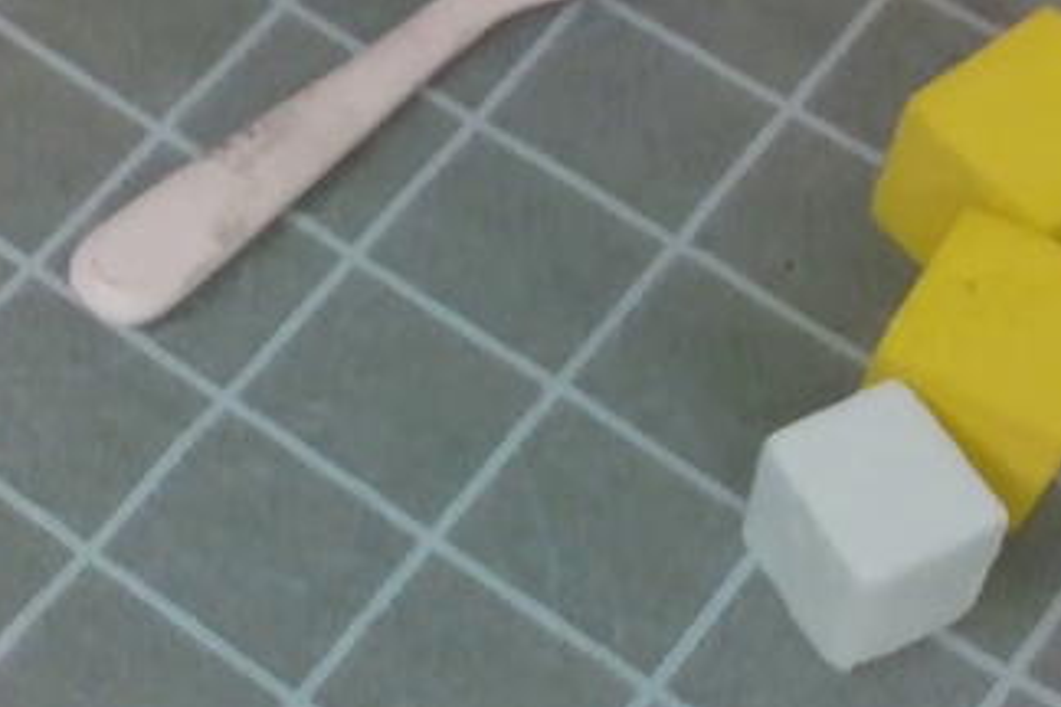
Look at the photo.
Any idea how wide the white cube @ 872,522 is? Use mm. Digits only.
41
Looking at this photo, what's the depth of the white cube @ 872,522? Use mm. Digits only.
329
